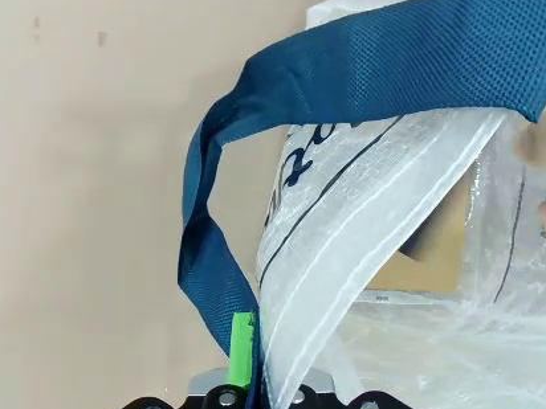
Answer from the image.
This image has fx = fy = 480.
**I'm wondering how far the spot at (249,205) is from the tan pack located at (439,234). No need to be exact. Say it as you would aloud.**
six inches

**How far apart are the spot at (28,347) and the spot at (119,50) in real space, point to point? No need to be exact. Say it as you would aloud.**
ten inches

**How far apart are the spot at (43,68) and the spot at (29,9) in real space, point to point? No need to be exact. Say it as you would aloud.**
two inches

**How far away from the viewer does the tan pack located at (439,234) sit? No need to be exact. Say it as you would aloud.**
sixteen inches

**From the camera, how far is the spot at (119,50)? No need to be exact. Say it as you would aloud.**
fourteen inches

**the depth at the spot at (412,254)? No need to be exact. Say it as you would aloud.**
sixteen inches

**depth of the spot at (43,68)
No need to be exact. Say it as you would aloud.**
fourteen inches

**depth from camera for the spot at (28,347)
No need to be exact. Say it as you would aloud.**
fourteen inches

